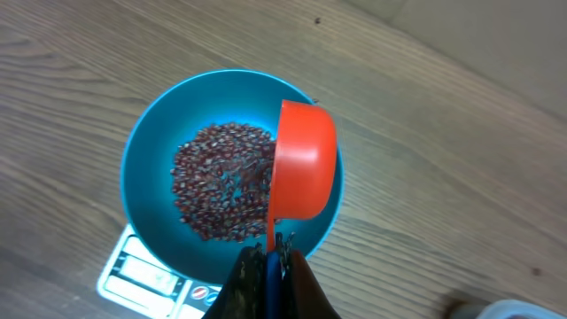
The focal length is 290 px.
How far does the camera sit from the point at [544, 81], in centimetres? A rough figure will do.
Approx. 41 cm.
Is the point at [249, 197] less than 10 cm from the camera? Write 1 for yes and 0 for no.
0
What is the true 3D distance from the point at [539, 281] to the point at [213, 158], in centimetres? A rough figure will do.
Approx. 41 cm.
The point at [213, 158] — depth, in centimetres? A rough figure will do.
Approx. 27 cm.
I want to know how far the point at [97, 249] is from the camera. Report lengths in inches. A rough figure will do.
Approx. 11 in.
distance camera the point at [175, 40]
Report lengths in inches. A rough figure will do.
Approx. 13 in.
